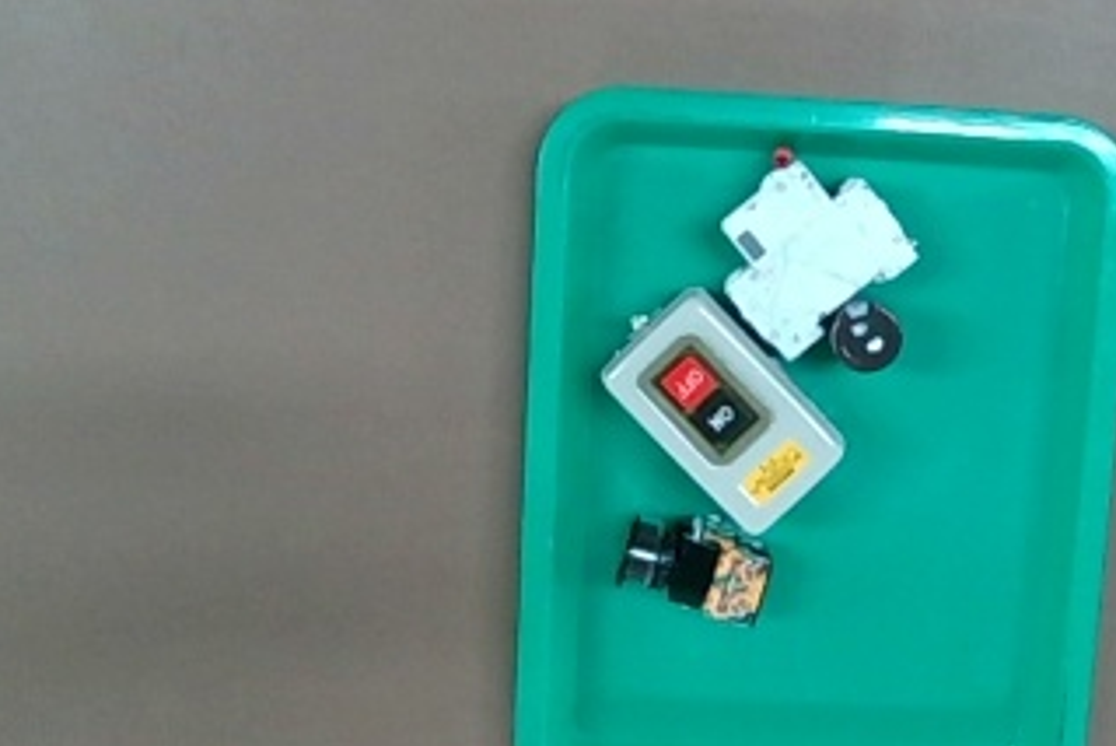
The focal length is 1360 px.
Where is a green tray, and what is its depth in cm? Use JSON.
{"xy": [911, 681], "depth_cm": 64.8}
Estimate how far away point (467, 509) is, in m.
0.626
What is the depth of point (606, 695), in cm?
64.4
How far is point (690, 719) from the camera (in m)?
0.647
